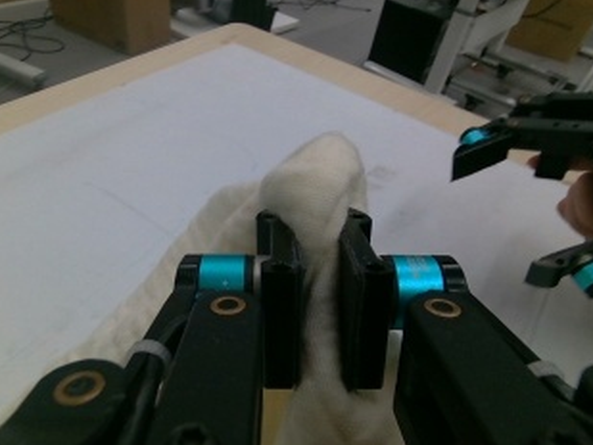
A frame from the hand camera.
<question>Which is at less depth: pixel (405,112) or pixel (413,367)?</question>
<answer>Pixel (413,367) is closest.</answer>
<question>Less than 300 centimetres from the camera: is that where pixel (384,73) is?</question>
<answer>Yes.</answer>
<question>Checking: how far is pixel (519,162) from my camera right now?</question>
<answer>About 47.8 centimetres.</answer>
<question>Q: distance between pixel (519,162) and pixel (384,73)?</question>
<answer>Best guess: 162.4 centimetres.</answer>
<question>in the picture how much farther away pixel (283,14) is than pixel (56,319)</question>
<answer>Around 211.2 centimetres deeper.</answer>
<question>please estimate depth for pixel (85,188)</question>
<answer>Approximately 33.3 centimetres.</answer>
